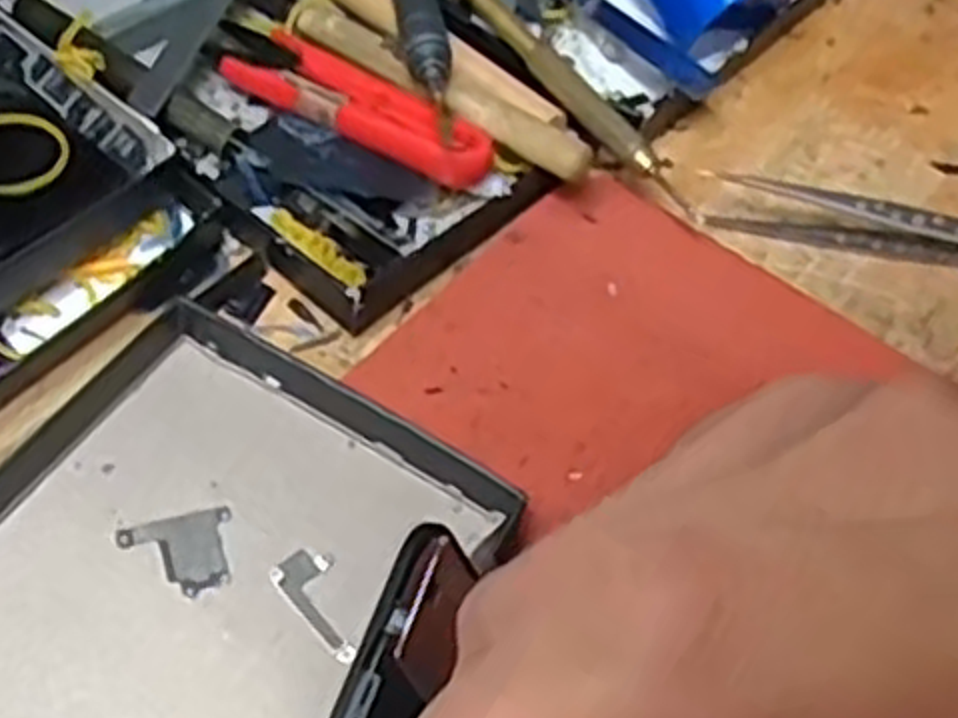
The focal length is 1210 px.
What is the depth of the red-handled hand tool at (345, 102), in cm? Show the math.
Edge pixels: (225, 54), (481, 181)
Actual size across the line of sight ≈ 7.8 cm
Apparent size = sqrt((481 - 225)^2 + (181 - 54)^2) = 286 px
Distance = focal length * actual size / apparent size = 1210 * 7.8 / 286 = 33.0 cm
